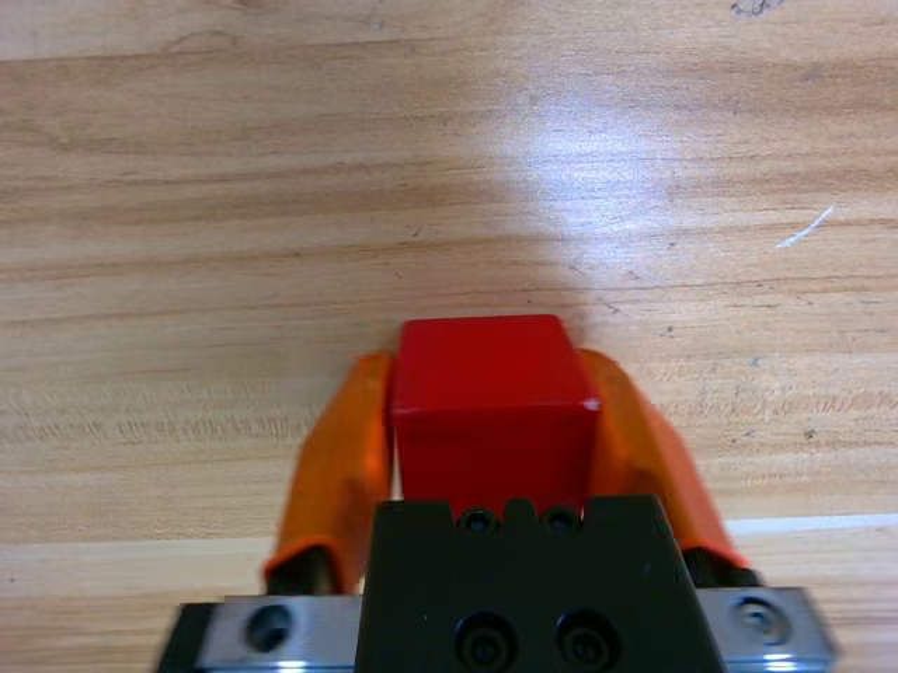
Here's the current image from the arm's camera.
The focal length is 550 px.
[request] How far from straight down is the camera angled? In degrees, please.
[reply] 27
